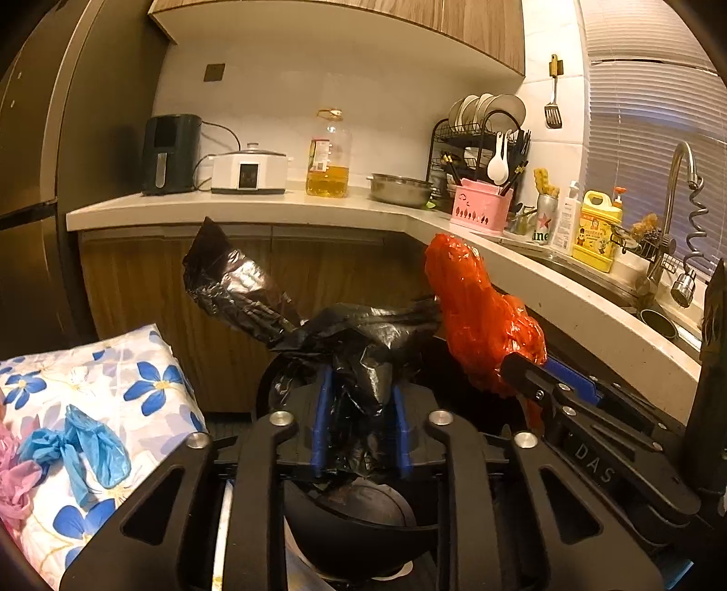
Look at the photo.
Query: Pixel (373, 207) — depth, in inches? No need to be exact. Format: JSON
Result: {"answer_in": 31}
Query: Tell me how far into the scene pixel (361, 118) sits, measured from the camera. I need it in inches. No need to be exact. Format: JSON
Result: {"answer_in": 42}
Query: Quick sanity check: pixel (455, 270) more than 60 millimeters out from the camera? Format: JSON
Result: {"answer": true}
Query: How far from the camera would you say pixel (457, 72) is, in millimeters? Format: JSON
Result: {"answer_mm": 997}
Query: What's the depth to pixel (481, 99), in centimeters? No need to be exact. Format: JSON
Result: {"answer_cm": 80}
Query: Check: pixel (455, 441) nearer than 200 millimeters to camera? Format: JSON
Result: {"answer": true}
